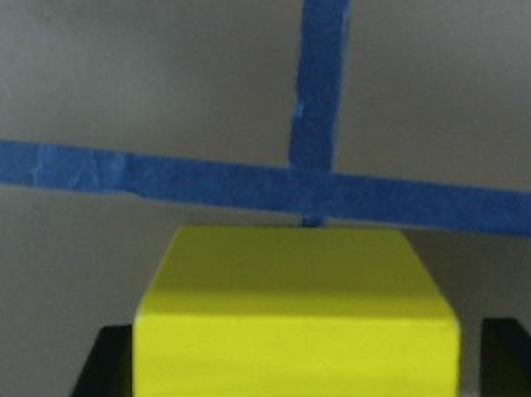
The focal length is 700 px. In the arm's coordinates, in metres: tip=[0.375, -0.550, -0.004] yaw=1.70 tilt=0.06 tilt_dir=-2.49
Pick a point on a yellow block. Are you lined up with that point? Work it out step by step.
Yellow block: pixel (289, 344)
Going straight down, the gripper lands at: (305, 349)
Gap right in the image: about -0.004 m
Gap up in the image: about 0.025 m
Image right, in the arm's axes = (cos(yaw), sin(yaw)) = (cos(1.70), sin(1.70)) = (-0.129, 0.992)
Image up, in the arm's axes = (-sin(yaw), cos(yaw)) = (-0.992, -0.129)
Move = gap right * image right + gap up * image up = -0.004 * (-0.129, 0.992) + 0.025 * (-0.992, -0.129) = (-0.024, -0.007) m
Target = tip + move = (0.375, -0.550) + (-0.024, -0.007) = (0.351, -0.557) m
Distance to move = sqrt((-0.024)^2 + (-0.007)^2) = 0.025 m
Lined up (within 0.02 m)? 0.025 >= 0.02, so no
